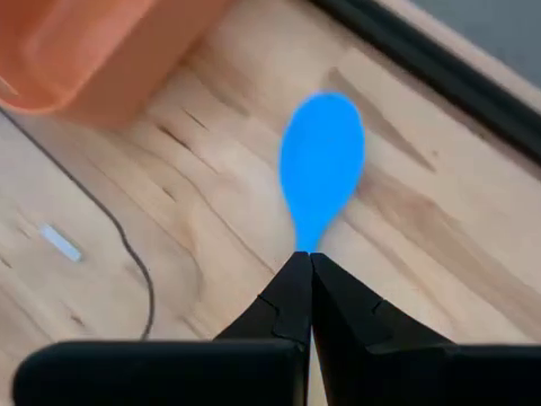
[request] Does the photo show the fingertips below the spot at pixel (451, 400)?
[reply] no
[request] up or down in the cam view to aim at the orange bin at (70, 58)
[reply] up
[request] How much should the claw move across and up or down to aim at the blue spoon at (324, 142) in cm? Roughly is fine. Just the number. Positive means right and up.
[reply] +2, +1
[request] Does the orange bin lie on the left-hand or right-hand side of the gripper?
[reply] left
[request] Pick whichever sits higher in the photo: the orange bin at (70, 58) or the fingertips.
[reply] the orange bin at (70, 58)
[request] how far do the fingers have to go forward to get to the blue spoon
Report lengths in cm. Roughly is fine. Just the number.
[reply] 16
